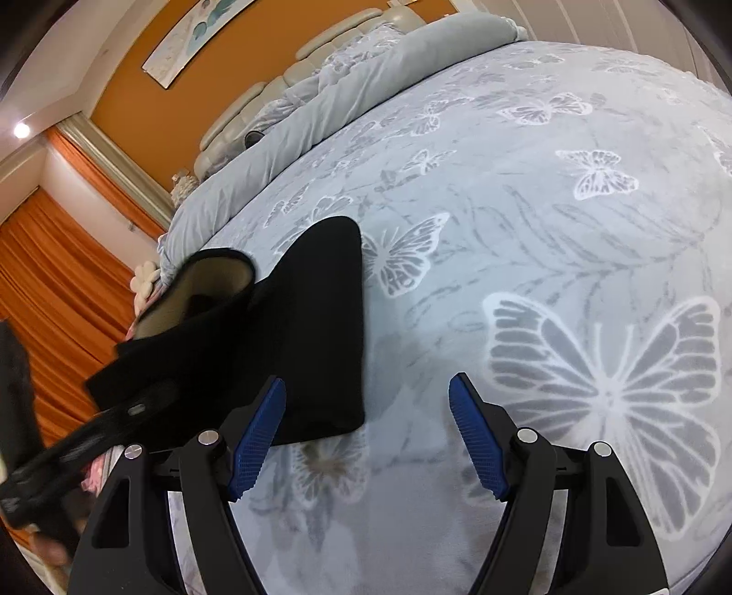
<question>Could you estimate how far the point at [386, 443] is from the camera? Report lengths in mm. A rough figure will do.</question>
<answer>~143 mm</answer>
<question>Relative to the camera, is the point at [277, 131] nearer than the pants at [320, 321]? Write 1 for yes and 0 for no.</question>
<answer>0</answer>
<question>Given the point at [181, 122] and the pale blue butterfly bedspread at [595, 275], return the one farther from the camera.</question>
<answer>the point at [181, 122]</answer>
<question>How far do you reckon the pale blue butterfly bedspread at [595, 275] is from the point at [277, 131]? Report lengths in mm. A rough figure will do.</question>
<answer>~1034 mm</answer>
<question>From where this photo was taken, how far away is the point at [506, 121]? Report lengths in mm. A rough figure will do.</question>
<answer>~247 mm</answer>
<question>Let me know the depth of the point at [498, 366]. Report lengths in mm. A rough figure will do.</question>
<answer>~131 mm</answer>
<question>How much distance separates the camera from the point at [610, 278]? Report lengths in mm. A rough figure will do.</question>
<answer>~110 mm</answer>
<question>What depth would a depth sensor at the camera report for the point at [472, 256]? Report lengths in mm. A rough figure will do.</question>
<answer>~180 mm</answer>
